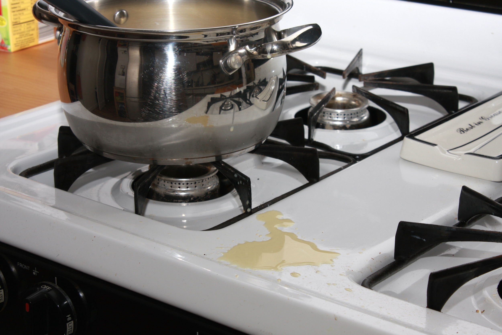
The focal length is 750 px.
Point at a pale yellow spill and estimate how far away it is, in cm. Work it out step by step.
Pixel: (277, 248)
Endpoints: (223, 253), (339, 253)
Apparent size = 339 − 223 = 116 px
Physical size ≈ 8.8 cm
Distance = focal length × physical size / apparent size = 750 × 8.8 / 116 = 56.9 cm
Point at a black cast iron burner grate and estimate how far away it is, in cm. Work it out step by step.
Pixel: (238, 179)
Endpoints: (19, 174), (353, 162)
Apparent size = √((353 − 19)² + (174 − 162)²) = 334 px
Physical size ≈ 30.7 cm
Distance = focal length × physical size / apparent size = 750 × 30.7 / 334 = 68.9 cm
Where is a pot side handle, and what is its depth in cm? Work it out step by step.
Pixel: (273, 47)
Endpoints: (220, 66), (320, 30)
Apparent size = √((320 − 220)² + (66 − 30)²) = 106 px
Physical size ≈ 8.4 cm
Distance = focal length × physical size / apparent size = 750 × 8.4 / 106 = 59.4 cm
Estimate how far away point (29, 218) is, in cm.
59.8
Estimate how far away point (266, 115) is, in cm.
64.3
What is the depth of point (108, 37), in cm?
59.2
